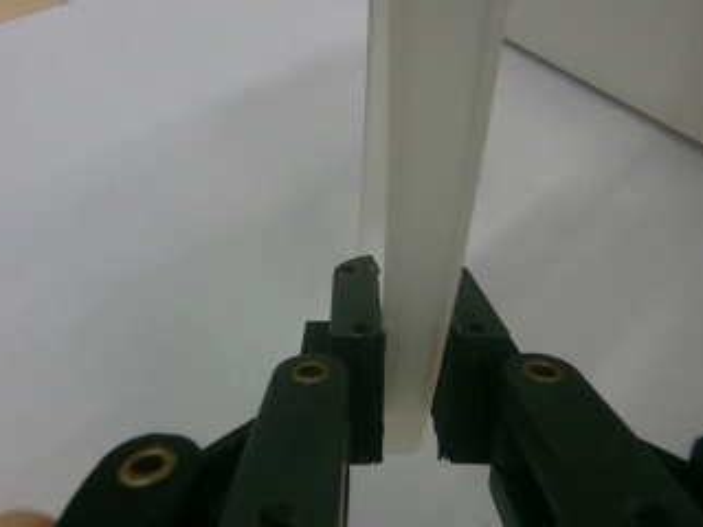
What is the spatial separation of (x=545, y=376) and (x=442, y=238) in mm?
27

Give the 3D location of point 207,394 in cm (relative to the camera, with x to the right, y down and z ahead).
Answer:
(-5.0, 4.5, 16.6)

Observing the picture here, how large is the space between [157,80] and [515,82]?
0.679ft

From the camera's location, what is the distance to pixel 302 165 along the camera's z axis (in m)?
0.234

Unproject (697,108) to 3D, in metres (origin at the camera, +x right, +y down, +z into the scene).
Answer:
(0.178, -0.080, 0.241)

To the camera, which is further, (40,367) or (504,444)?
(40,367)

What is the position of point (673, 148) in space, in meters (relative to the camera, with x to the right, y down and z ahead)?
(0.177, -0.064, 0.258)

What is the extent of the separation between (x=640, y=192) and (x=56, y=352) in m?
0.270

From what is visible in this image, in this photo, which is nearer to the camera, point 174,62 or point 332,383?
point 332,383

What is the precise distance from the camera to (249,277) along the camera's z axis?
19.5cm

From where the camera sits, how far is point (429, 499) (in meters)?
0.152

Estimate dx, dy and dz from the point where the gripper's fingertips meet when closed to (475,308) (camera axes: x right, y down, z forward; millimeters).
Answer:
(11, 1, -28)

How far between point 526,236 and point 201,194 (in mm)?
150

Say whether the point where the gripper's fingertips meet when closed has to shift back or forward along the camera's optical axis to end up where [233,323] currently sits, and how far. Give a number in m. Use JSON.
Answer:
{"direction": "forward", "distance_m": 0.069}

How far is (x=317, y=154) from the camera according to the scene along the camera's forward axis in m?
0.239

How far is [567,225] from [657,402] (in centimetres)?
8.6

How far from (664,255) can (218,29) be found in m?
0.279

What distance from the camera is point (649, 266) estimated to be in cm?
21.2

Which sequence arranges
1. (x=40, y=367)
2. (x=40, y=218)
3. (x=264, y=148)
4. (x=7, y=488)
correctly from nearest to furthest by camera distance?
(x=7, y=488)
(x=40, y=367)
(x=40, y=218)
(x=264, y=148)

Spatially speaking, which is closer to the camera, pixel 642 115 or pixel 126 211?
pixel 126 211

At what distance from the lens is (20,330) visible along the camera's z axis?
17.4 centimetres

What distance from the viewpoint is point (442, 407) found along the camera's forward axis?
0.277ft

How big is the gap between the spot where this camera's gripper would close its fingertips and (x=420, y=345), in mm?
34

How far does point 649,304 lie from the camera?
0.659ft

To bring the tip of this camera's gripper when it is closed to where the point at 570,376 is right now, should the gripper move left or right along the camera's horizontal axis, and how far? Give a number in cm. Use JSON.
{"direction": "right", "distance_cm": 2.1}

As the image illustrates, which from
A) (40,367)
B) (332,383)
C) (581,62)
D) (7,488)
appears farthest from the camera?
(581,62)

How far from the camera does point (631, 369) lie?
183 millimetres
